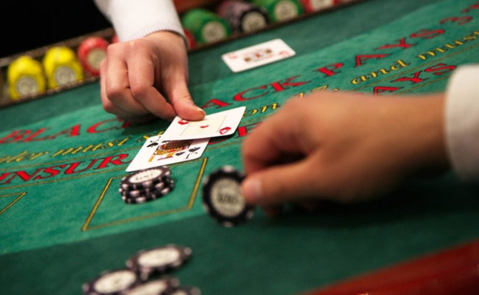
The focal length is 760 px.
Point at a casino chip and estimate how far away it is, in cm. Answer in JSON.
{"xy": [158, 260], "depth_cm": 39.4}
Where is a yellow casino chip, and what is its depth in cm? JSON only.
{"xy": [25, 77], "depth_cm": 77.7}
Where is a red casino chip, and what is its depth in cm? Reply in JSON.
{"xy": [92, 54], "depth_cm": 79.5}
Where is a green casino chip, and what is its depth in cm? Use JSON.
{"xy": [205, 25], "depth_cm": 75.9}
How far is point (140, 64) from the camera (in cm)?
54.3
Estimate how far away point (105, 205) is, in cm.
45.8
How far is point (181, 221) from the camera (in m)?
0.422
